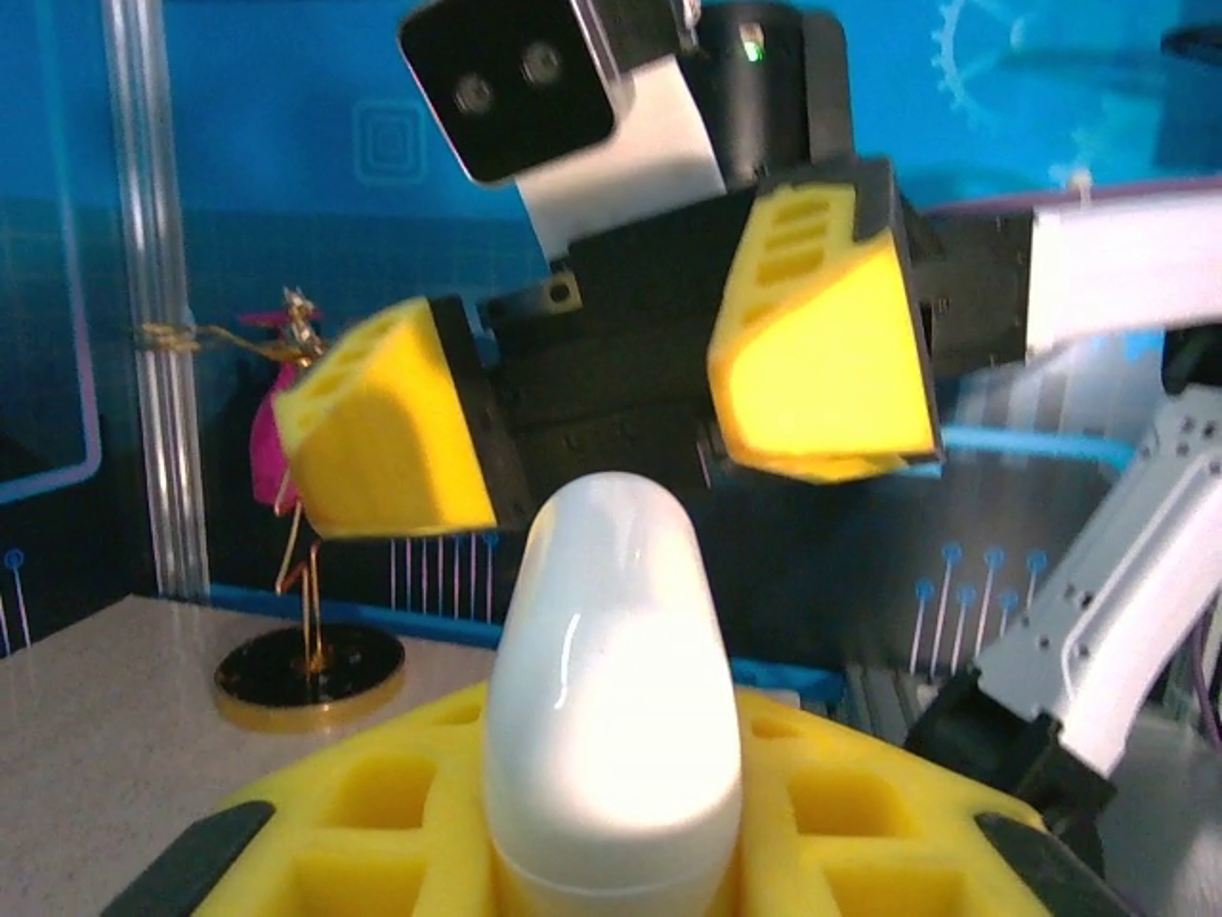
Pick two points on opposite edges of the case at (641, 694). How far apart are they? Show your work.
True size ~ 2.0 cm
Opposite edges: (487, 694), (734, 694)
Apparent size = 734 - 487 = 247 px
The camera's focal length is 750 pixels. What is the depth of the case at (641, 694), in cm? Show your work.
Depth = focal length * true size / apparent size = 750 * 2.0 / 247 = 6.1 cm
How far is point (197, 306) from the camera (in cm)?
78.4
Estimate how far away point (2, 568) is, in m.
0.66
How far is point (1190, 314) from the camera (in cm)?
31.6
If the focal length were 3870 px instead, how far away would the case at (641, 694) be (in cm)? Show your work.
Depth = focal length * true size / apparent size = 3870 * 2.0 / 247 = 31.3 cm
